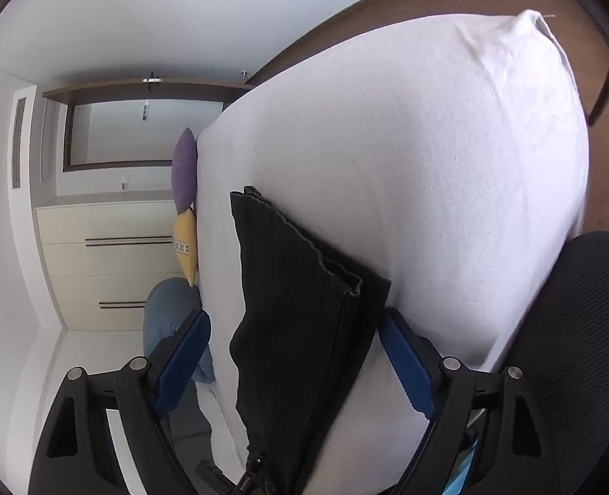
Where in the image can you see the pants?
(301, 308)

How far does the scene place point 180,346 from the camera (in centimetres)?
7.4

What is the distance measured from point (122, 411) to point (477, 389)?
98mm

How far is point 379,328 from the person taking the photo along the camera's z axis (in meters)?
0.11

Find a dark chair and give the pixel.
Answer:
(574, 348)

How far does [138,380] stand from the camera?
0.171 feet

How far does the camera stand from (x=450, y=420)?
40mm

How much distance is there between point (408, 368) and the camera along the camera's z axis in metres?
0.07

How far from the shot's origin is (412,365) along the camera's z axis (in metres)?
0.07

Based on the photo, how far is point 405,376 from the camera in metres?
0.08

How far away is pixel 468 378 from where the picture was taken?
0.176 feet

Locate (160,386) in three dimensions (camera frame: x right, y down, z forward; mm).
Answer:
(-42, 40, 55)

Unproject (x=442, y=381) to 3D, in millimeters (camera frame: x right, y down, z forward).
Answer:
(42, 40, 58)
